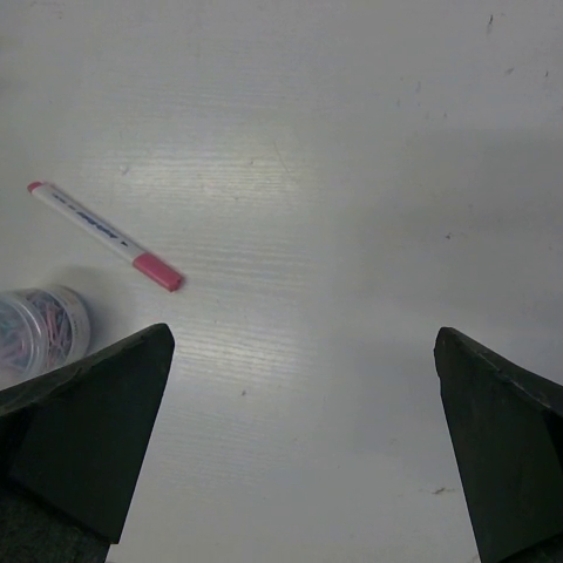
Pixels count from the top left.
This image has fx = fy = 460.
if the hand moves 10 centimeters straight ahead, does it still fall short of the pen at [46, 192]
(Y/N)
Y
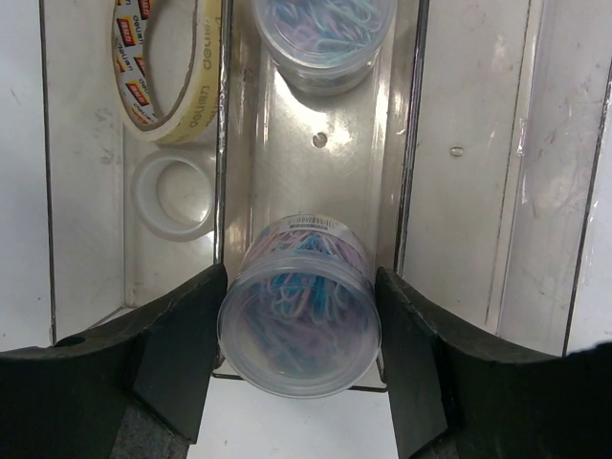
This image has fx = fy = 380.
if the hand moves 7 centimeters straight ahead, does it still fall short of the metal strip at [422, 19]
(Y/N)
Y
